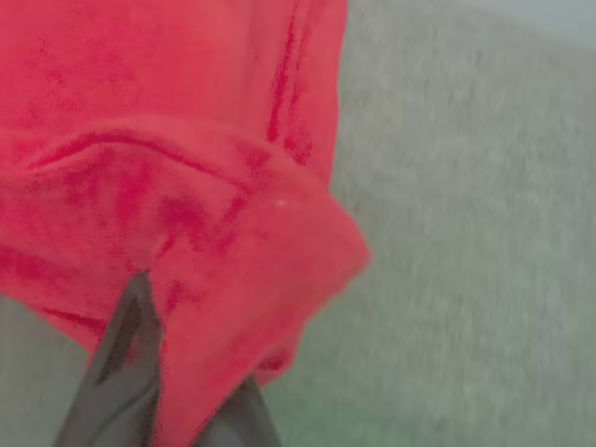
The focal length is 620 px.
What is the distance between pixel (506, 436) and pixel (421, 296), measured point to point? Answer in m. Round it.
Around 0.04 meters, point to point.

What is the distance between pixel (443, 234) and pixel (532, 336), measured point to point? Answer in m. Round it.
Around 0.03 meters, point to point.

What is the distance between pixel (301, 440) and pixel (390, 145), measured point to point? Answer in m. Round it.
Around 0.09 meters, point to point.

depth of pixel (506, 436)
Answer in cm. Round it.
Looks like 16 centimeters.

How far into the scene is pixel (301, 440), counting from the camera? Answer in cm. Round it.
Maybe 14 centimeters.

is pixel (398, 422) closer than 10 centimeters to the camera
No

